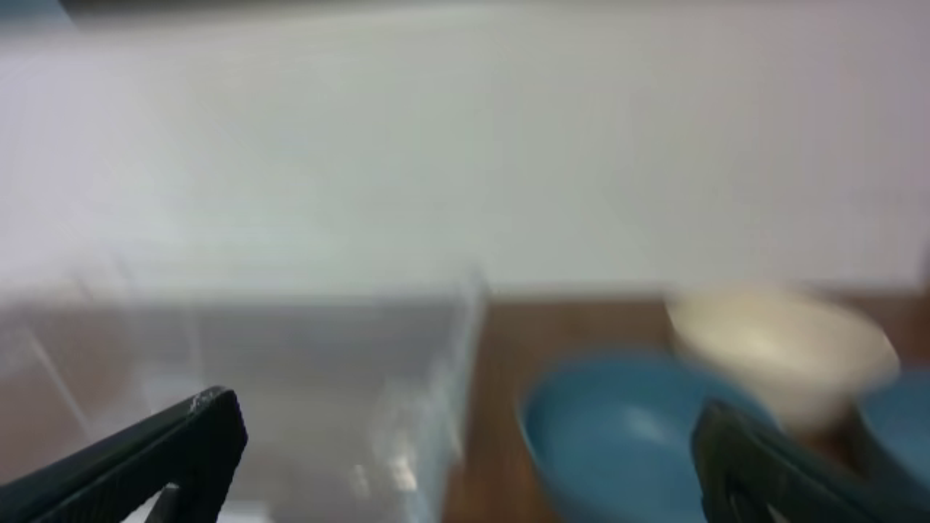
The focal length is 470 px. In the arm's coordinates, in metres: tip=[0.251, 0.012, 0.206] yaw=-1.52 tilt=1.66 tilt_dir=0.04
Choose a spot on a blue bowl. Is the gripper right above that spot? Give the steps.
Blue bowl: pixel (612, 408)
Where the gripper would land: below the picture
Error right in the picture ≈ 0.107 m
Error up in the picture ≈ 0.249 m
Picture right, in the arm's axes = (cos(yaw), sin(yaw)) = (cos(-1.52), sin(-1.52)) = (0.051, -0.999)
Picture up, in the arm's axes = (-sin(yaw), cos(yaw)) = (0.999, 0.051)
Move = error right · picture right + error up · picture up = 0.107 · (0.051, -0.999) + 0.249 · (0.999, 0.051) = (0.254, -0.094) m
Target = tip + move = (0.251, 0.012) + (0.254, -0.094) = (0.505, -0.082) m
Distance to move = √(0.254² + (-0.094)²) = 0.271 m
Lined up (within 0.02 m)? 0.271 ≥ 0.02, so no
